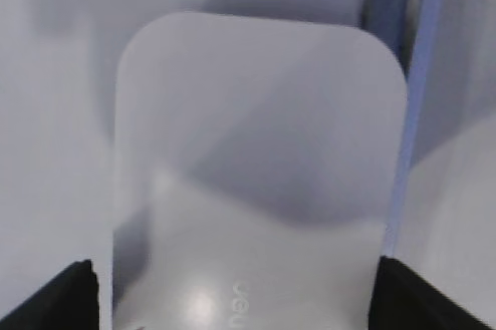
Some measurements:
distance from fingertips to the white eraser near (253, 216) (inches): 0.8
